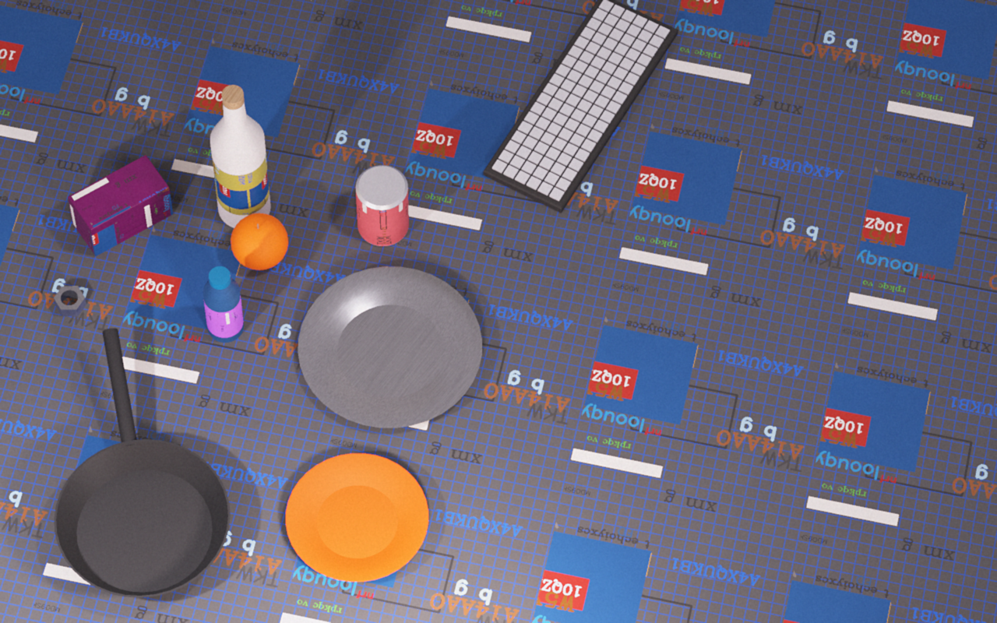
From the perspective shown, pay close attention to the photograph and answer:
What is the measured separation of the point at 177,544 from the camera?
4876 mm

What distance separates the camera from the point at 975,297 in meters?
5.08

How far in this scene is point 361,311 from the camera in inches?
199.09

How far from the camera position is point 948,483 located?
493.7 centimetres

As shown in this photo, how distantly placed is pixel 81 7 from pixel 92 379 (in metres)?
0.63

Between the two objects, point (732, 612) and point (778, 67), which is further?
point (778, 67)

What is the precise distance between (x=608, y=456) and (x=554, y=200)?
0.41m

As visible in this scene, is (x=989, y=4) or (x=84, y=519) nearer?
(x=84, y=519)

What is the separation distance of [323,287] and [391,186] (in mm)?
179

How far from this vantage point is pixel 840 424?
498.0 cm

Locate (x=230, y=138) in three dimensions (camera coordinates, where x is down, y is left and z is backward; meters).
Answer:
(-0.241, 0.371, -4.940)

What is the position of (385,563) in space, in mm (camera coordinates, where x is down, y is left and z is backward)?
(344, 154, -4855)

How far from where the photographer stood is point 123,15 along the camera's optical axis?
17.404ft

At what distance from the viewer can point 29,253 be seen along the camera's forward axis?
5104mm

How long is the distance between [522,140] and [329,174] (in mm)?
284

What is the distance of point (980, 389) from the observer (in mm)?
5009
